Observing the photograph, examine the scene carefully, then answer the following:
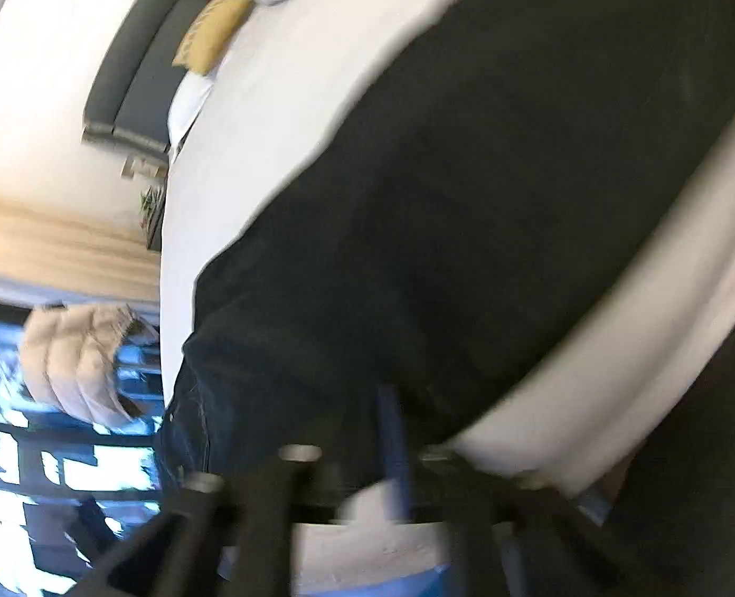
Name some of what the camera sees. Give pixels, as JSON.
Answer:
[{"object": "cushion", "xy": [214, 33]}]

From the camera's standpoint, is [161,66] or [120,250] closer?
[161,66]

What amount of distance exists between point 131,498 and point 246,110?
5.386ft

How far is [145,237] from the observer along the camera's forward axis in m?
1.80

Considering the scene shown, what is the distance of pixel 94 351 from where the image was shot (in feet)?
3.10

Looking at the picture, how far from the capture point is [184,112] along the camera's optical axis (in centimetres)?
115.9

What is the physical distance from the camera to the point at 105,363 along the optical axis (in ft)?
3.13

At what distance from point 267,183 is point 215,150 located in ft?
1.35

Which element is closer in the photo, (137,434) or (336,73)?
(336,73)

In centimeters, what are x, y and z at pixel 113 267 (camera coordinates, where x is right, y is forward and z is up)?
(-147.8, 146.4, 19.0)

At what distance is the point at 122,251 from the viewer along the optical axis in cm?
155.4

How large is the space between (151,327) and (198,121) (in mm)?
914

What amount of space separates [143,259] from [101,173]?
0.70m

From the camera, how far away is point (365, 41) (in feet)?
0.89

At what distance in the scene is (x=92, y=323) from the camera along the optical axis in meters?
0.99

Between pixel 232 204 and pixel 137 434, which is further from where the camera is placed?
pixel 137 434

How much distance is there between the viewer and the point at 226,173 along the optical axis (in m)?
0.51

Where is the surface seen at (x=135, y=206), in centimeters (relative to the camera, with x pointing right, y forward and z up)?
(-156.8, 173.1, 63.4)
